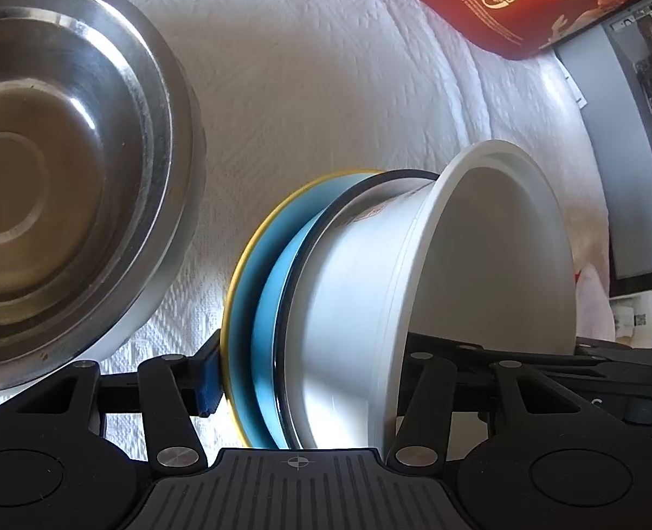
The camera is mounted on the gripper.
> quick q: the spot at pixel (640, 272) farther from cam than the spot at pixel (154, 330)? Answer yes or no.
yes
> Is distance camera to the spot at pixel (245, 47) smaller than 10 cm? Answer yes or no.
no
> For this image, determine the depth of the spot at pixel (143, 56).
13 cm
